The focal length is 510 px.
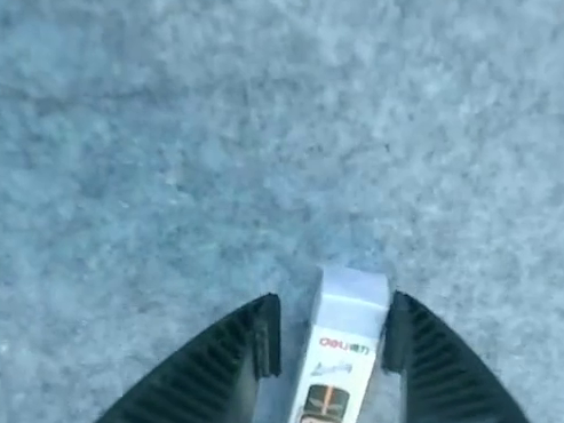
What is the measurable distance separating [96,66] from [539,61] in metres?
0.094

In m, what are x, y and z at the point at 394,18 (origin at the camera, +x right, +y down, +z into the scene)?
(0.023, -0.040, 0.105)

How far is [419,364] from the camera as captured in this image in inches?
3.85

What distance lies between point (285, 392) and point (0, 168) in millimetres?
90

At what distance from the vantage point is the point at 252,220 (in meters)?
0.124

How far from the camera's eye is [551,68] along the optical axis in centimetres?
10.5

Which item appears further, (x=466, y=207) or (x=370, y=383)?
(x=370, y=383)

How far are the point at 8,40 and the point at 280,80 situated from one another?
0.059m

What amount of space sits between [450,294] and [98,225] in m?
0.087

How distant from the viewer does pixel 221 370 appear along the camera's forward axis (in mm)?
101

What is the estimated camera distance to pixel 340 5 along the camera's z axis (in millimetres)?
105

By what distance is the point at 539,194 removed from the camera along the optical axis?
114 millimetres

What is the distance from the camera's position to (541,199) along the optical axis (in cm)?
11.4

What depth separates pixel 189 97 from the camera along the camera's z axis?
0.115 meters

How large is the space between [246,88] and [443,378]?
7.2 cm

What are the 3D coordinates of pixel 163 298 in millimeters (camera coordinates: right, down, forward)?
(-30, 22, 134)

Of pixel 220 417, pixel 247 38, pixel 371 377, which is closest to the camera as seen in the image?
pixel 220 417

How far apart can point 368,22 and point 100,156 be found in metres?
0.067

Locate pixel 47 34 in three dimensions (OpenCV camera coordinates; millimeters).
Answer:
(-49, -37, 114)

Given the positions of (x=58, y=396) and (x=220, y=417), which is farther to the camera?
(x=58, y=396)

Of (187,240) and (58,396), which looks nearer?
(187,240)

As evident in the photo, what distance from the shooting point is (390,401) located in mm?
139

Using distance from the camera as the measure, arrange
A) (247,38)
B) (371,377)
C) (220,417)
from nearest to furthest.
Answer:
(220,417) < (247,38) < (371,377)
